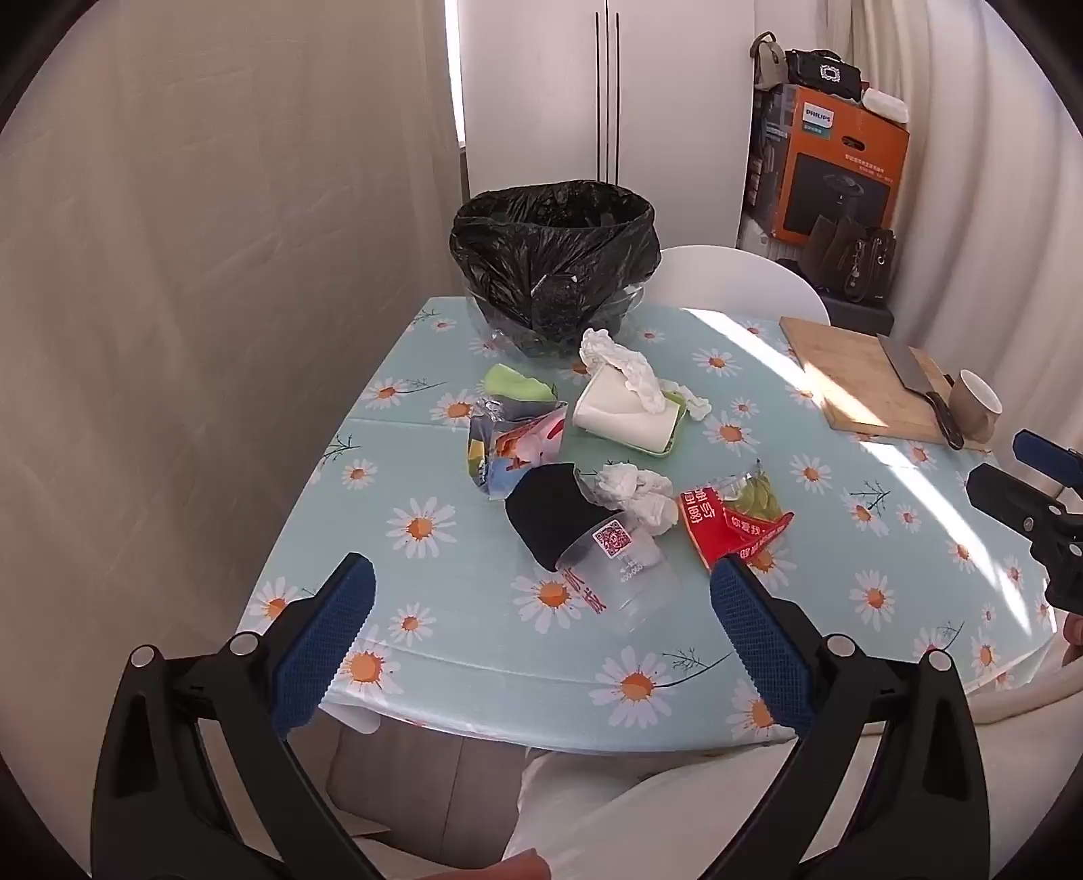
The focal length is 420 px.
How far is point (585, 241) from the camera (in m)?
0.38
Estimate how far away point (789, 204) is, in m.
0.94
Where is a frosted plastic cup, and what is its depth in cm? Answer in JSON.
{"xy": [614, 566], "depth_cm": 25.8}
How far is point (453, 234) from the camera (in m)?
0.40
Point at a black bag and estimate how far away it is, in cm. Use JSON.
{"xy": [550, 258], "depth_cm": 38.6}
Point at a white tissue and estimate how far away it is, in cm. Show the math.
Position in the image: (644, 493)
Edge pixels: (601, 468), (678, 518)
Size in the image = sqrt((678 - 601)^2 + (518 - 468)^2) = 92 px
True size: about 7.8 cm
Distance = focal length * true size / size in the image = 420 * 7.8 / 92 = 35.6 cm
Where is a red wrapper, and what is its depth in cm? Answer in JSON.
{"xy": [719, 530], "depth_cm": 32.6}
